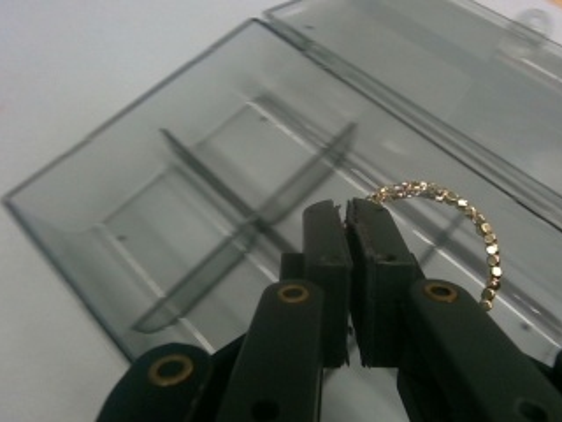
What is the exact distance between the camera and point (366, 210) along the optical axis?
10.1cm

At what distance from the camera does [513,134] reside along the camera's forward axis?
0.18 metres

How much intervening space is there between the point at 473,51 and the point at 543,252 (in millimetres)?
118

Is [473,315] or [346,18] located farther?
[346,18]

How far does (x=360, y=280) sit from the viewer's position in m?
0.08

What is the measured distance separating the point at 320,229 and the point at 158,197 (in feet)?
0.37

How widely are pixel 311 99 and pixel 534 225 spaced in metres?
0.12

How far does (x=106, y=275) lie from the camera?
171 mm

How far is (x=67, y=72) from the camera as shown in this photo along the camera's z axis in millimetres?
224

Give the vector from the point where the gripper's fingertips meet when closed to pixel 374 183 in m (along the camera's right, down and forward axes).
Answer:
(0.027, -0.019, 0.065)

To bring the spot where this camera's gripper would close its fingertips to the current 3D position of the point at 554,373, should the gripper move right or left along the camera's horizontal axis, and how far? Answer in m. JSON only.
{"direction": "right", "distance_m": 0.025}

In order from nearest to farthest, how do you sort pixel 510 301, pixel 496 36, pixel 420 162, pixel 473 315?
pixel 473 315, pixel 510 301, pixel 420 162, pixel 496 36

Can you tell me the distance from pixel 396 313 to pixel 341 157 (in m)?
0.12

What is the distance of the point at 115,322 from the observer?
0.16 metres

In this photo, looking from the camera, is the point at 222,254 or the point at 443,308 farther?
the point at 222,254

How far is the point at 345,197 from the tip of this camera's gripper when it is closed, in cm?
6.5

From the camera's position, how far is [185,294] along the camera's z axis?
0.16 meters

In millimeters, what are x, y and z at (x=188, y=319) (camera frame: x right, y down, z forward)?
(-37, 44, 159)

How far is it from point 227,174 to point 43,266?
0.296 ft

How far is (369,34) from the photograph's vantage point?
216 millimetres

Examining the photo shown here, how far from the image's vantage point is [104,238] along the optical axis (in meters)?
0.18

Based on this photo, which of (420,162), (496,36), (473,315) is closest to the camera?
(473,315)

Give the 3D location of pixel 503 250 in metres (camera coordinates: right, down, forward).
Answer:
(0.096, 0.017, 0.158)

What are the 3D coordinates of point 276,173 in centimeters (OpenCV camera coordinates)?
(-0.2, -1.8, 18.4)

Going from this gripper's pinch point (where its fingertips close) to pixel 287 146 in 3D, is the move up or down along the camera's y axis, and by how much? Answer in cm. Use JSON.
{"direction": "up", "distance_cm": 3.8}

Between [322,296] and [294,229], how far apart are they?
0.10 meters
